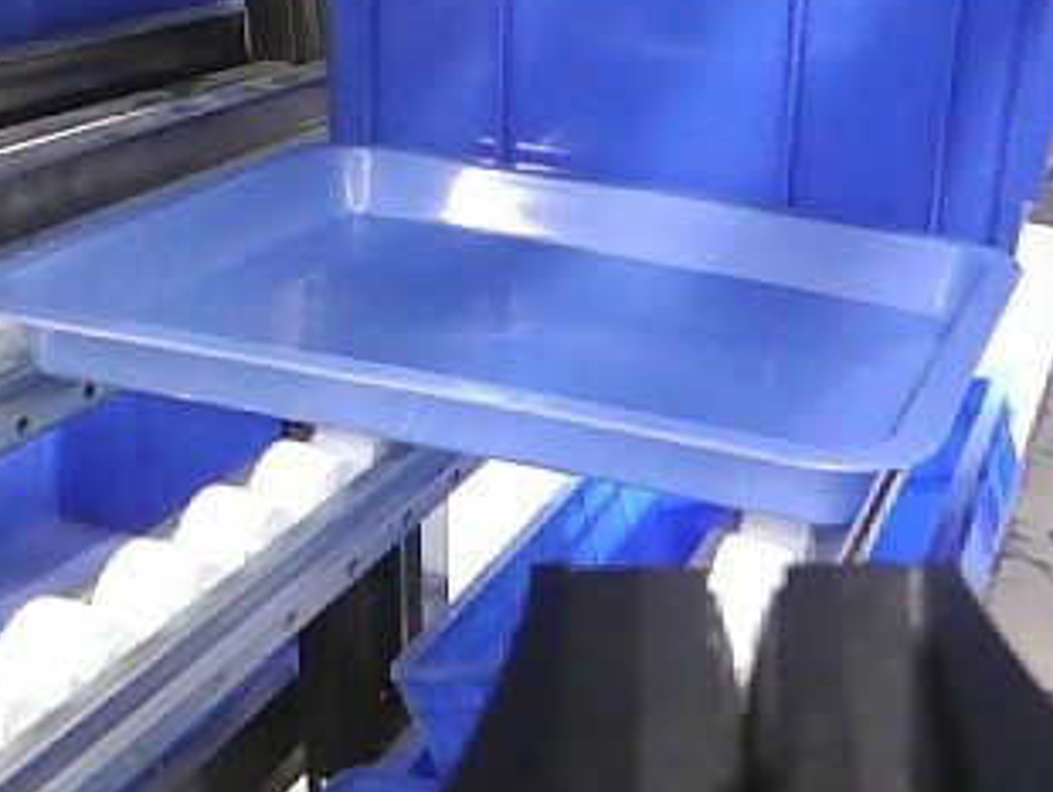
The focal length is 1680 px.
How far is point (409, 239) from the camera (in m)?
0.743
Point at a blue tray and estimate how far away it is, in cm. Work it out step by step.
Pixel: (738, 355)
Endpoints: (50, 241), (958, 393)
Size in pixels = √((958 - 50)² + (393 - 241)²) = 921 px
True size ≈ 32.6 cm
Depth = focal length · true size / size in pixels = 1680 · 32.6 / 921 = 59.5 cm
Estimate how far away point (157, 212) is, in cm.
65.7
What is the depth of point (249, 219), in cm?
71.1
